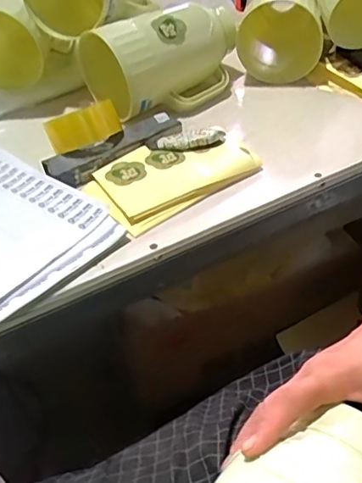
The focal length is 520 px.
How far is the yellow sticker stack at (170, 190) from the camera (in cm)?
69.6
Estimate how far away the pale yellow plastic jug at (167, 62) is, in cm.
84.6
